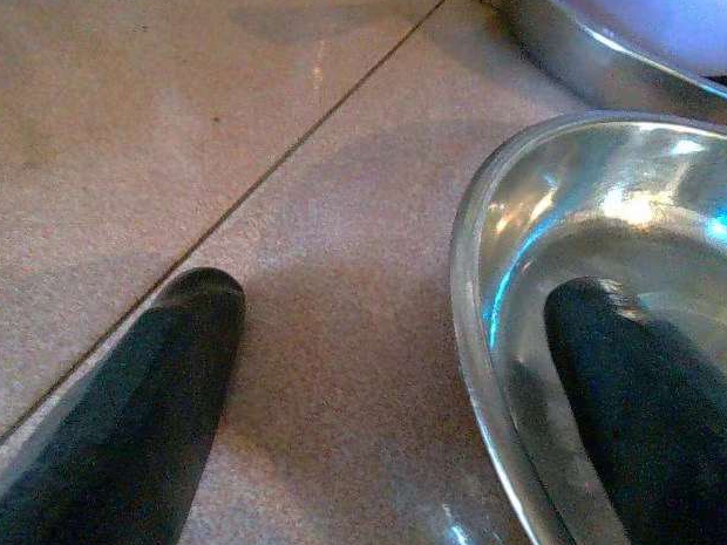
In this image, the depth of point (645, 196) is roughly 0.142 meters.
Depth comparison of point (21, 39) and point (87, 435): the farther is point (21, 39).
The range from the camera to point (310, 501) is 0.090 meters.
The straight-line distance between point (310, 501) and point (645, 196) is 0.129 meters.
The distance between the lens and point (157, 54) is 0.161 meters.
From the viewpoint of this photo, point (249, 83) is 0.161 meters away.
